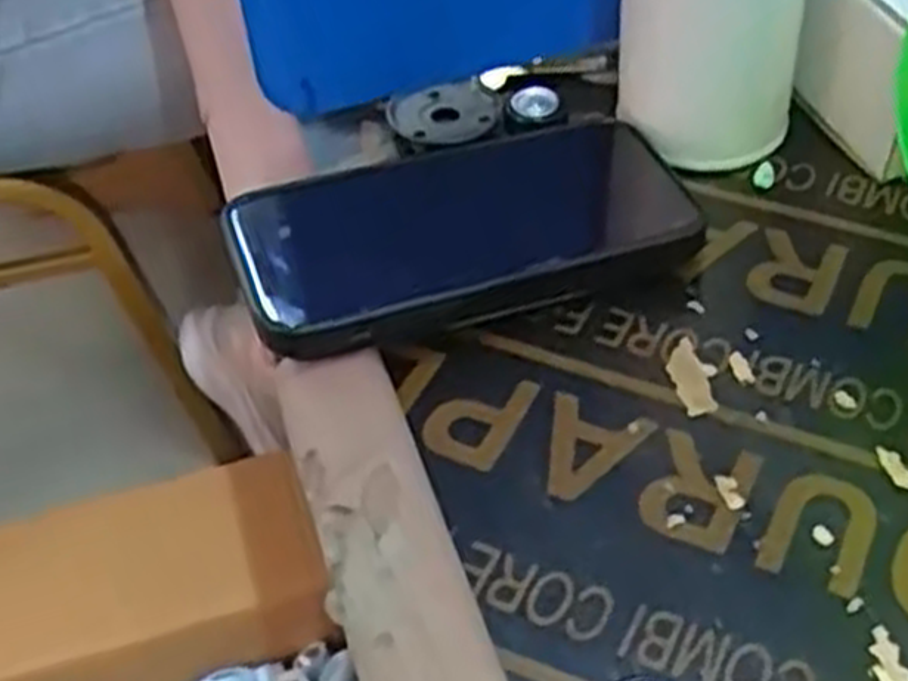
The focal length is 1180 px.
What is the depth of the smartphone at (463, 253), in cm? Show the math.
Edges: (241, 288), (682, 187)
True span across the line of sight ≈ 15.0 cm
Span in pixels = sqrt((682 - 241)^2 + (288 - 187)^2) = 452 px
Depth = focal length * true span / span in pixels = 1180 * 15.0 / 452 = 39.2 cm
